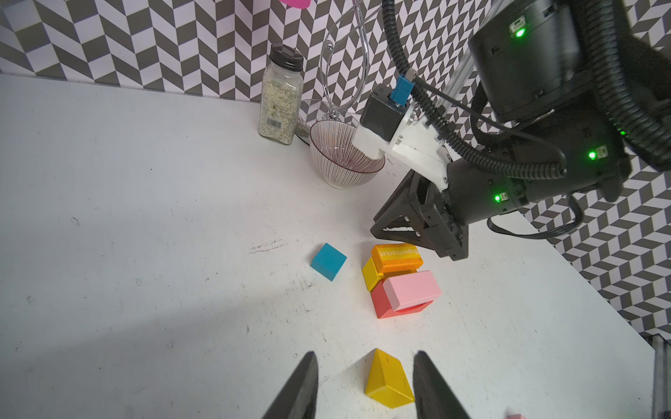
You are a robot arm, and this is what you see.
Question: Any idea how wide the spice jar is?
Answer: Approx. 5.3 centimetres.

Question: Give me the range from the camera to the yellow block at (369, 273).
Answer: Approx. 27.2 centimetres.

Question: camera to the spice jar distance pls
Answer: Approx. 32.6 centimetres.

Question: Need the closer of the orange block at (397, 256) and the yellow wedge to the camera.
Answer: The yellow wedge.

